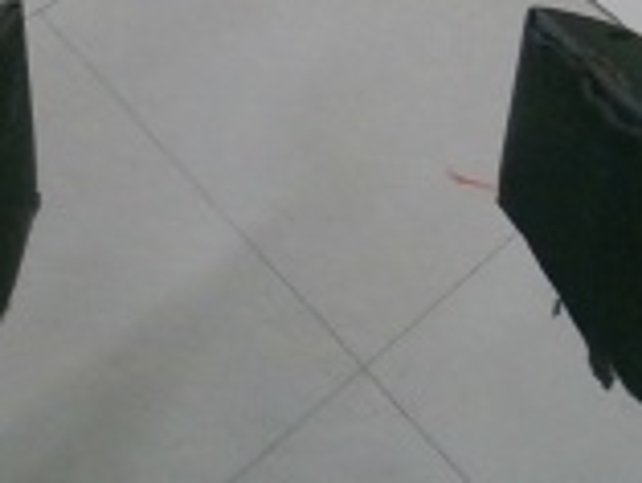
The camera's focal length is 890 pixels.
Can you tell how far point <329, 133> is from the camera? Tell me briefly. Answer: Roughly 16.1 cm from the viewpoint.
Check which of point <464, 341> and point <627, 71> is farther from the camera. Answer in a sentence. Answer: I think point <464, 341>.
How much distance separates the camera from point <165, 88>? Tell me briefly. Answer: Around 15.9 cm.
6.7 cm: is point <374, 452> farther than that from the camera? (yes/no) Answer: Yes.
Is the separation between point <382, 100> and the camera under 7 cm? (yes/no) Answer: No.
